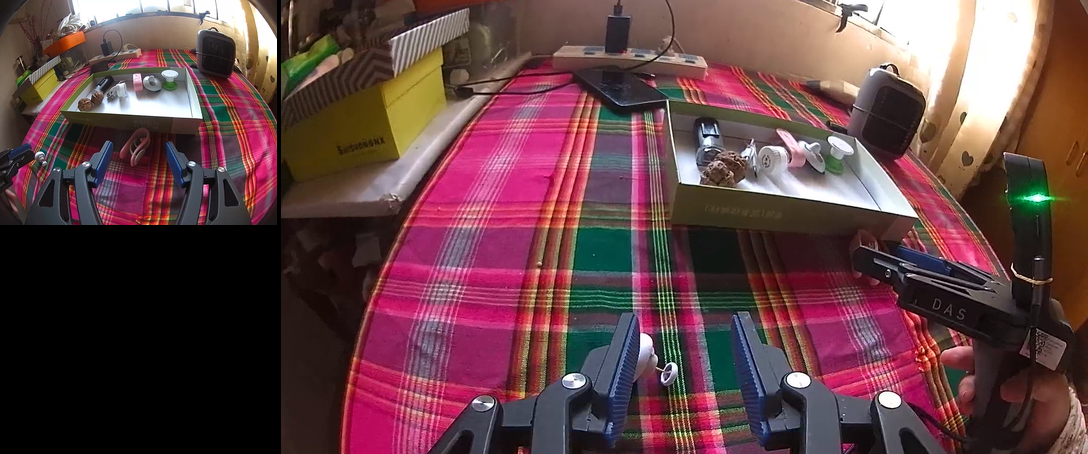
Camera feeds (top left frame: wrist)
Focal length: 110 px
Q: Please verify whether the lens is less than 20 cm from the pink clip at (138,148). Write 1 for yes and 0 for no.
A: 1
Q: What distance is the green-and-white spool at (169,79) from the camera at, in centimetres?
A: That's 19.3 cm.
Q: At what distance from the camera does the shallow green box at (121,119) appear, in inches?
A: Somewhere near 5.6 in.
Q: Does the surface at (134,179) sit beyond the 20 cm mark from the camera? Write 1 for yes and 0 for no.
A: 0
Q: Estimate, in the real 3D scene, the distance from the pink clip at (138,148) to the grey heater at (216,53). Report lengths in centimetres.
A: It comes to 29.0 cm.
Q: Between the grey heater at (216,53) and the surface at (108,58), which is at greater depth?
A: My answer is the surface at (108,58).
